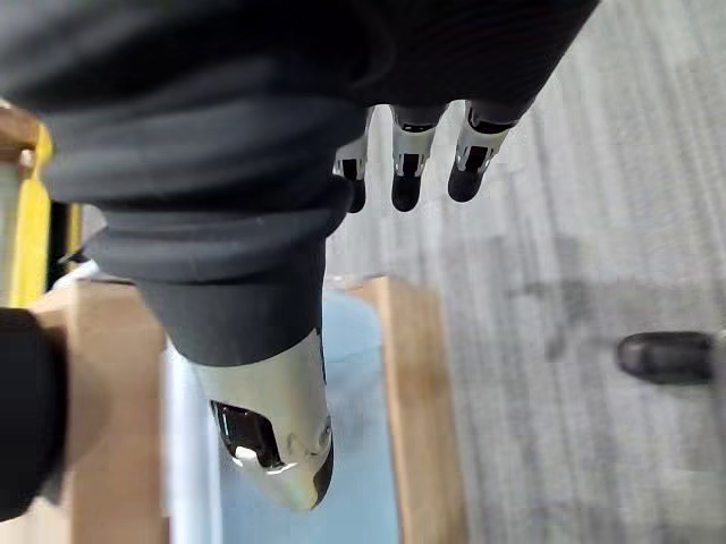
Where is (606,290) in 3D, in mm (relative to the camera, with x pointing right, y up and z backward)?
(376, -12, -522)

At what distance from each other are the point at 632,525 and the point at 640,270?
0.360 metres

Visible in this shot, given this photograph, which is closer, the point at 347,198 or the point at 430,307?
the point at 347,198

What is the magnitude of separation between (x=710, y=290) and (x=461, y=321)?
0.336 metres

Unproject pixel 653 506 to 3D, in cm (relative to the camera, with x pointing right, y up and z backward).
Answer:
(40.8, -30.7, -46.8)

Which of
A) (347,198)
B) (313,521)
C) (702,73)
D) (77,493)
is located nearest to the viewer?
(347,198)

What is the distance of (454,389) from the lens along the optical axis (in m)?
0.629

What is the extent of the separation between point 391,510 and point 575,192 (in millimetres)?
557

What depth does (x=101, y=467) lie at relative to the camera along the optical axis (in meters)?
0.221

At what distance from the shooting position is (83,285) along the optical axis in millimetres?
234

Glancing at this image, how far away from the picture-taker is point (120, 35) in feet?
0.126

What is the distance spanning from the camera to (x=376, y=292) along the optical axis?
543mm

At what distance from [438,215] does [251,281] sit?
0.660 m

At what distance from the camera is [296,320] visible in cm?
7.1

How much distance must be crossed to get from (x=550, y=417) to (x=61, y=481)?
597 millimetres

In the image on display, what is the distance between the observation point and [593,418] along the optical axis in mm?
515

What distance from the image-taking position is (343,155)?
144mm

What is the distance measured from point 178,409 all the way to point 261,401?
0.194 meters

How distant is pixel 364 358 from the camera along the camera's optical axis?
48.6 cm

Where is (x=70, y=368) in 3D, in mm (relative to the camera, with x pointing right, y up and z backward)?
(-182, -55, -221)

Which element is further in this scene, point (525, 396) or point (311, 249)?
point (525, 396)

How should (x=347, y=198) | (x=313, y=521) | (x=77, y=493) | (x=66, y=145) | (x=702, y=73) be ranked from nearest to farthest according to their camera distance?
(x=66, y=145), (x=347, y=198), (x=77, y=493), (x=313, y=521), (x=702, y=73)

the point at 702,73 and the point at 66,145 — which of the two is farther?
the point at 702,73
